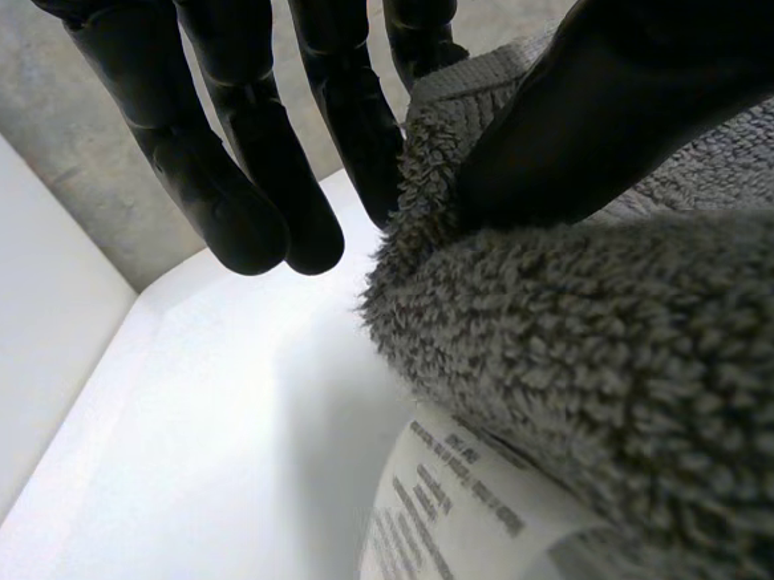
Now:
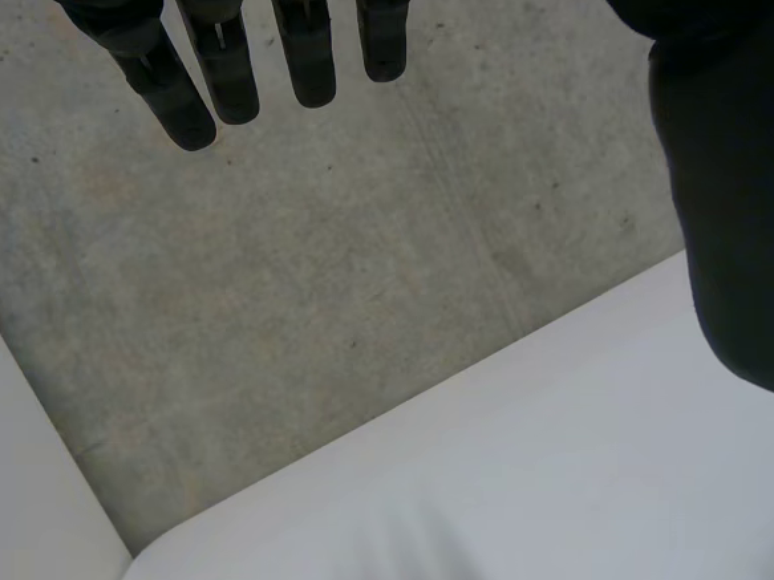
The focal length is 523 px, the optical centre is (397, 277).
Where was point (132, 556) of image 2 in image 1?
[137, 293]
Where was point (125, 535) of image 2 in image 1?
[125, 273]
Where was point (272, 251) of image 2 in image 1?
out of view
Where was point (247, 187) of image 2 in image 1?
out of view
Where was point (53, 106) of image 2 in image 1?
out of view
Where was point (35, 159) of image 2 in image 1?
out of view
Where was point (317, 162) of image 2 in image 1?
out of view
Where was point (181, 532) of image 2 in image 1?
[186, 266]
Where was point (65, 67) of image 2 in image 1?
out of view
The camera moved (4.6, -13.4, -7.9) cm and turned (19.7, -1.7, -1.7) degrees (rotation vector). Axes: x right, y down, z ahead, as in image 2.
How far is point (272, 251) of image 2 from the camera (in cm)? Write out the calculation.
Same point in image 1: out of view, so can't triangulate
Depth by eye ~ 65.4 cm
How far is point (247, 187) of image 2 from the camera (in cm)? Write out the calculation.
Same point in image 1: out of view, so can't triangulate
Depth by eye ~ 64.5 cm
